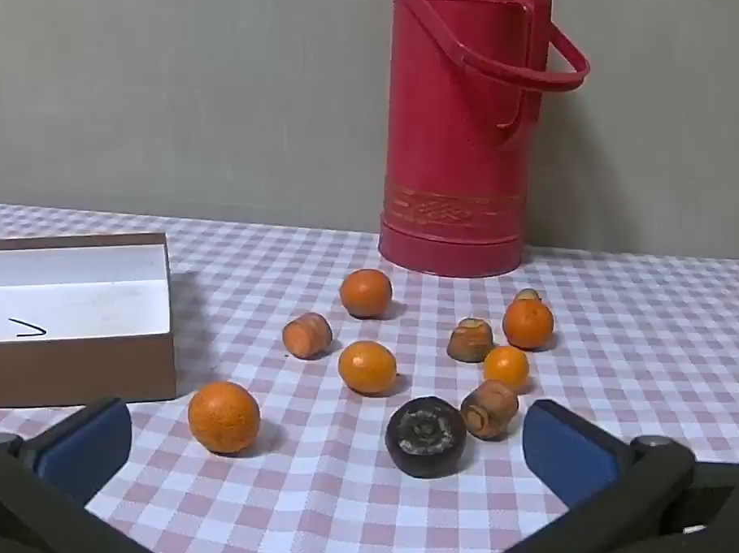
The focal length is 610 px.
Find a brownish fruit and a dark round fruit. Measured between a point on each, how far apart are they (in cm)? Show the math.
Brownish fruit: at (490, 407), depth ~ 32.2 cm
Dark round fruit: at (427, 429), depth ~ 30.1 cm
Offset across the image ~ 3.9 cm
Depth offset = 32.2 - 30.1 = 2.1 cm
Distance = sqrt(offset across the image**2 + depth offset**2) = sqrt(3.9**2 + 2.1**2) = 4.4 cm
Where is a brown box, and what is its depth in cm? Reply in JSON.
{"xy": [34, 319], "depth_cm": 44.4}
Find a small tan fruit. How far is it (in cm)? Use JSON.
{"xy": [305, 338], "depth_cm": 41.3}
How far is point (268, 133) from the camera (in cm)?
72.8
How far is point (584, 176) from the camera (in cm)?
67.2
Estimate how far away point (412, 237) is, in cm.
58.6
